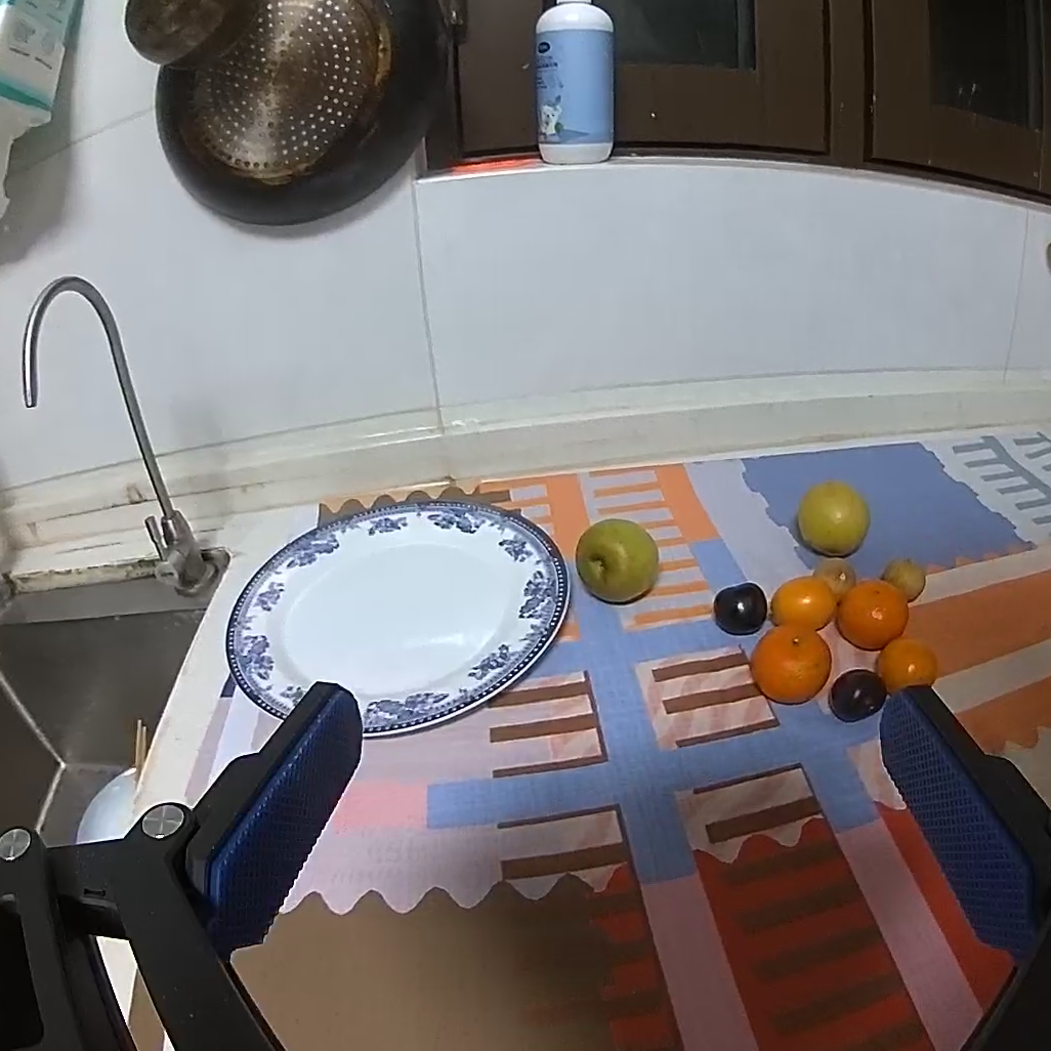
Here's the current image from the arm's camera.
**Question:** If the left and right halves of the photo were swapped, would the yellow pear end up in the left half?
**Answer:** yes

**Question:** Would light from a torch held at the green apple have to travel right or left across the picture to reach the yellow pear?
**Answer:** right

